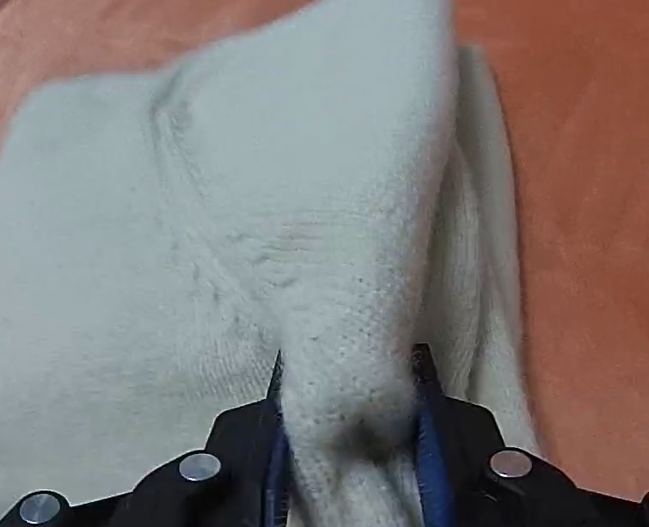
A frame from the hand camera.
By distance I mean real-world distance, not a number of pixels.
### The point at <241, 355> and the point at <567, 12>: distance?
18.7 cm.

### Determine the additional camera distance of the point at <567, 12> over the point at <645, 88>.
3.1 cm.

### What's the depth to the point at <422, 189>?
13.5 cm.

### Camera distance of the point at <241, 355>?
15.0 cm.

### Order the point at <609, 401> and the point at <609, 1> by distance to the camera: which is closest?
The point at <609, 401>.

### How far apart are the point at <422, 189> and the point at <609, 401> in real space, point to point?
7.8 cm.

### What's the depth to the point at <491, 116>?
17.7 cm.

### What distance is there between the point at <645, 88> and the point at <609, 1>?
5.4 cm.

